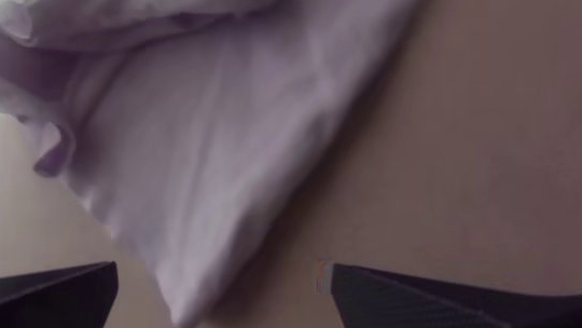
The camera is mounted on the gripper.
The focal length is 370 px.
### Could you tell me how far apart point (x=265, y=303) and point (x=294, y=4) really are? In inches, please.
I'd say 6.7 in.

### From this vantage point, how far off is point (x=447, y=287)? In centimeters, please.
7.1 cm from the camera.

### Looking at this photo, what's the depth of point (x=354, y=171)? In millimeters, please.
It's roughly 182 mm from the lens.

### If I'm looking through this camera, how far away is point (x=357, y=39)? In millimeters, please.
Looks like 194 mm.

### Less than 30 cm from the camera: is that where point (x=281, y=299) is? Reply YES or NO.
YES.

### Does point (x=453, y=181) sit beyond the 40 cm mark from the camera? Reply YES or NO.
NO.

